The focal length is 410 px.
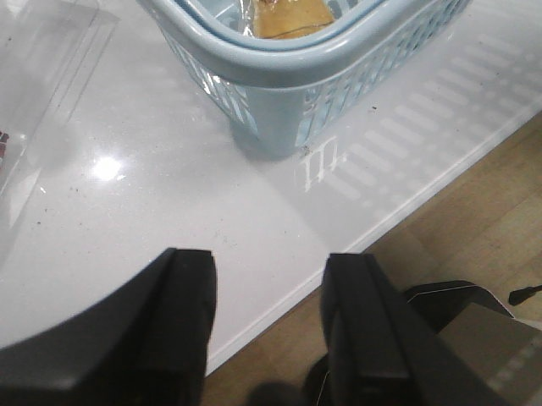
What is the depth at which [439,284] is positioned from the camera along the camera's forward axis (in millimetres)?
1082

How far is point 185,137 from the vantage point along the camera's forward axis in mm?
381

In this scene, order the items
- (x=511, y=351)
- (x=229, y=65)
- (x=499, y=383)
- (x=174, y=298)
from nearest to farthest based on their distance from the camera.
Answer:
1. (x=174, y=298)
2. (x=229, y=65)
3. (x=499, y=383)
4. (x=511, y=351)

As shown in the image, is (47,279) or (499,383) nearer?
(47,279)

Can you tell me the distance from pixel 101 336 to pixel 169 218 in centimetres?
28.7

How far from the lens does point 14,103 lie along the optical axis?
39.9cm

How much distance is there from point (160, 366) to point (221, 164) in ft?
0.99

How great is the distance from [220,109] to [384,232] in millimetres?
184

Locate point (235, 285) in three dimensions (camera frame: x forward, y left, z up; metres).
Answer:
(0.333, 0.029, -0.081)

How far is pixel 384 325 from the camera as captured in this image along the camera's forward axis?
85 millimetres

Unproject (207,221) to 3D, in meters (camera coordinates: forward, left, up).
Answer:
(0.353, 0.055, -0.031)

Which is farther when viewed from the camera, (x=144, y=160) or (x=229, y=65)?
(x=144, y=160)

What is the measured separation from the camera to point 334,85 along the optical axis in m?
0.28

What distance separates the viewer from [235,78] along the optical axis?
0.640ft

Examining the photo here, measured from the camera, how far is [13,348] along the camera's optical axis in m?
0.07

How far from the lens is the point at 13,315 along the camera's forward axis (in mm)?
331

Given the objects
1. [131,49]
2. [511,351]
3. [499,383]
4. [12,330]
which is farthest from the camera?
[511,351]

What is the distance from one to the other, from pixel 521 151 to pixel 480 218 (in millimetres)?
250

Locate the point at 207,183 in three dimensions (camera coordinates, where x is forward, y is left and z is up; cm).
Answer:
(36.5, 5.6, 0.1)

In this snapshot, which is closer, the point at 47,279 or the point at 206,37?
the point at 206,37

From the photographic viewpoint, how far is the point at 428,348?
0.256 feet

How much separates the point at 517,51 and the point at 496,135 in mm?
95

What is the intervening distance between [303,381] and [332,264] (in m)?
1.03
